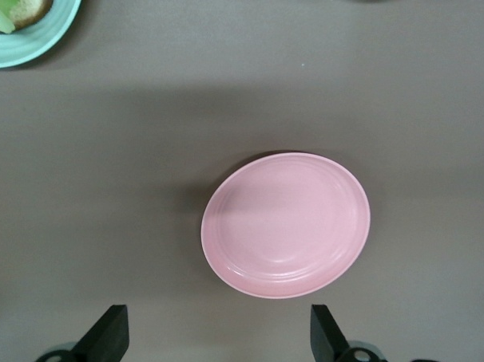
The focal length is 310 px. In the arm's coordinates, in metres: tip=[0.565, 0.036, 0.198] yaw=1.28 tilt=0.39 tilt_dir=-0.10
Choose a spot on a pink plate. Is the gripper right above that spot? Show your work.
Pink plate: pixel (286, 223)
Going straight down, the gripper lands at: (214, 168)
Error right in the image ≈ 0.083 m
Error up in the image ≈ -0.075 m
Image right, in the arm's axes = (cos(yaw), sin(yaw)) = (cos(1.28), sin(1.28)) = (0.287, 0.958)
Image up, in the arm's axes = (-sin(yaw), cos(yaw)) = (-0.958, 0.287)
Move = error right × image right + error up × image up = 0.083 × (0.287, 0.958) + (-0.075) × (-0.958, 0.287) = (0.096, 0.058) m
New position = tip + move = (0.565, 0.036) + (0.096, 0.058) = (0.661, 0.094) m
Distance to move = √(0.096² + 0.058²) = 0.112 m
Lined up (within 0.02 m)? 0.112 ≥ 0.02, so no
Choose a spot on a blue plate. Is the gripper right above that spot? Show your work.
Blue plate: pixel (3, 51)
Going straight down, the gripper lands at: (214, 168)
Error right in the image ≈ -0.177 m
Error up in the image ≈ 0.124 m
Image right, in the arm's axes = (cos(yaw), sin(yaw)) = (cos(1.28), sin(1.28)) = (0.287, 0.958)
Image up, in the arm's axes = (-sin(yaw), cos(yaw)) = (-0.958, 0.287)
Move = error right × image right + error up × image up = -0.177 × (0.287, 0.958) + 0.124 × (-0.958, 0.287) = (-0.170, -0.134) m
New position = tip + move = (0.565, 0.036) + (-0.170, -0.134) = (0.395, -0.098) m
Distance to move = √((-0.170)² + (-0.134)²) = 0.216 m
Lined up (within 0.02 m)? 0.216 ≥ 0.02, so no
